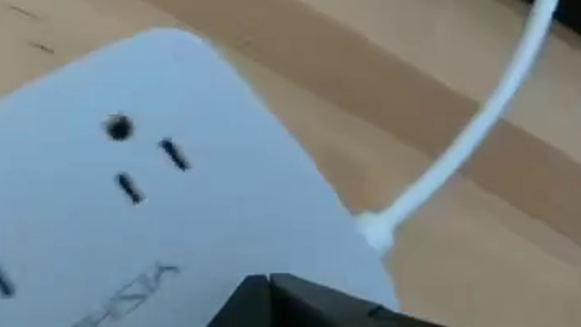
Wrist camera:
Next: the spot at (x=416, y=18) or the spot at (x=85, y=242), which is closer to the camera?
The spot at (x=85, y=242)
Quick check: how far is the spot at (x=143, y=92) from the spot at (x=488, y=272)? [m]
Approx. 0.133 m
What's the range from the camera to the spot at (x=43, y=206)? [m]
Approx. 0.103 m
